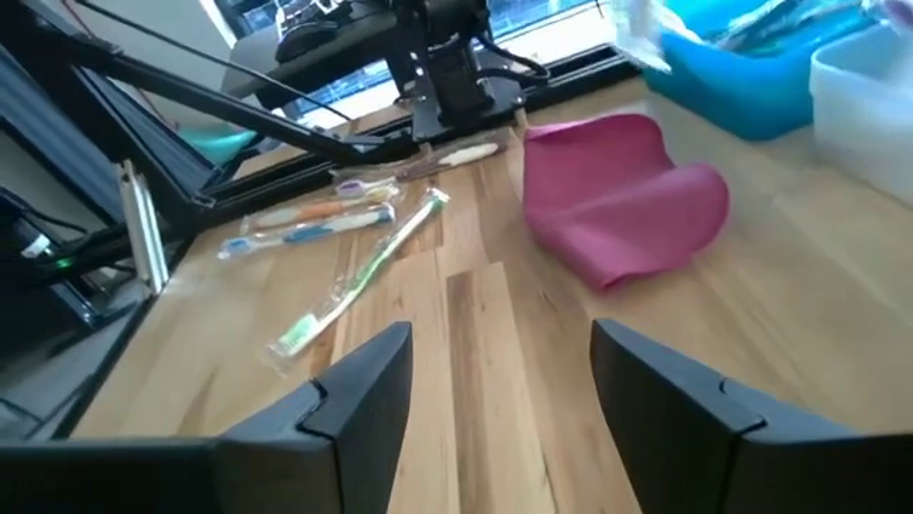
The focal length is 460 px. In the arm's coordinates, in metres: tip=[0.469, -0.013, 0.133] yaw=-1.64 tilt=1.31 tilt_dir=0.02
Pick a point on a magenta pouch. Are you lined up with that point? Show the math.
Magenta pouch: at (621, 194)
Going straight down, the gripper lands: below the image
Gap right in the image ≈ 0.065 m
Gap up in the image ≈ 0.197 m
Image right, in the arm's axes = (cos(yaw), sin(yaw)) = (cos(-1.64), sin(-1.64)) = (-0.069, -0.998)
Image up, in the arm's axes = (-sin(yaw), cos(yaw)) = (0.998, -0.069)
Move = gap right × image right + gap up × image up = 0.065 × (-0.069, -0.998) + 0.197 × (0.998, -0.069) = (0.192, -0.078) m
Target = tip + move = (0.469, -0.013) + (0.192, -0.078) = (0.661, -0.091) m
Length of the move = √(0.192² + (-0.078)²) = 0.207 m
Lined up (within 0.02 m)? 0.207 ≥ 0.02, so no
